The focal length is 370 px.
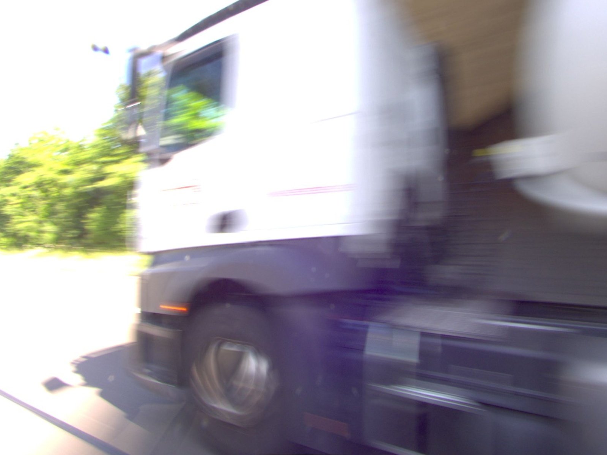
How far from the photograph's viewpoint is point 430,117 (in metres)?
1.89

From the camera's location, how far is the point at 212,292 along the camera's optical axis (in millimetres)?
2592

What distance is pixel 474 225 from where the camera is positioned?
5.82 feet

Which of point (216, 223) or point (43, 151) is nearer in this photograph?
point (216, 223)

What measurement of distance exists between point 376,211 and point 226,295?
3.82ft

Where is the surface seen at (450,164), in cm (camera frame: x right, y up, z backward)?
(72, 30, -183)

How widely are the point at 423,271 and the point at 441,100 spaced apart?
0.81 m

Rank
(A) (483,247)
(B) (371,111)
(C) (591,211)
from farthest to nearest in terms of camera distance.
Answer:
(C) (591,211) > (B) (371,111) > (A) (483,247)

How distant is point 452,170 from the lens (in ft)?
6.02

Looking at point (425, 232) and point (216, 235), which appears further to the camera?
point (216, 235)

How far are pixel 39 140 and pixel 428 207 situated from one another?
134 ft

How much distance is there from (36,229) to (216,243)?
32.3m

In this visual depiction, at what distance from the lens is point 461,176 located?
1815 mm

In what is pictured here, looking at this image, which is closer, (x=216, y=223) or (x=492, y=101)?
(x=492, y=101)

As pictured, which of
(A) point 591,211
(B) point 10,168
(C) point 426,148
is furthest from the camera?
(B) point 10,168

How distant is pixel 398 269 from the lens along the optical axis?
1848mm

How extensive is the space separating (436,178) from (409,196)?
0.16m

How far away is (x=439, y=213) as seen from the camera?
186cm

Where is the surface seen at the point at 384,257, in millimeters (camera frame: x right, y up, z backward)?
(410, -147, -1892)

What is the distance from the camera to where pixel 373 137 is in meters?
2.04

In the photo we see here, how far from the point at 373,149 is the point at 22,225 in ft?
111

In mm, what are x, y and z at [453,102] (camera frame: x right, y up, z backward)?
(729, 582, -1827)

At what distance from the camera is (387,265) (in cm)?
187
